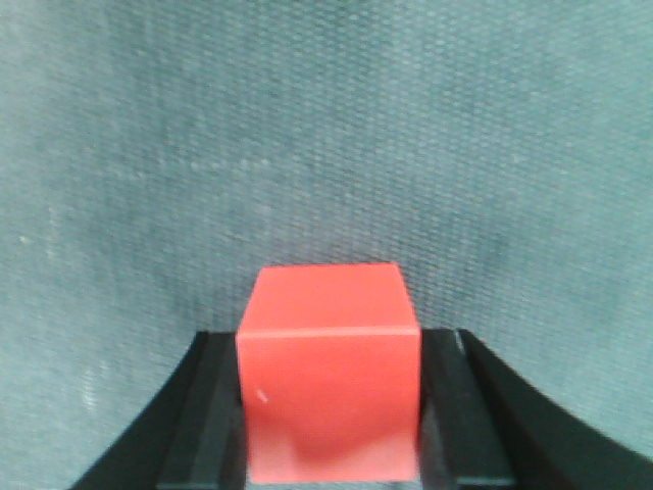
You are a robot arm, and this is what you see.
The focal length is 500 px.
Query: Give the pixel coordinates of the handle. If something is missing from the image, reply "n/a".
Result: n/a
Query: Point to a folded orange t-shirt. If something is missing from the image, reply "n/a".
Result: n/a
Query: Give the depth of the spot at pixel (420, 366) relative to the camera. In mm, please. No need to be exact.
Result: about 100mm
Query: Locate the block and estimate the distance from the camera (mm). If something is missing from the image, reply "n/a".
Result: (329, 383), 95mm
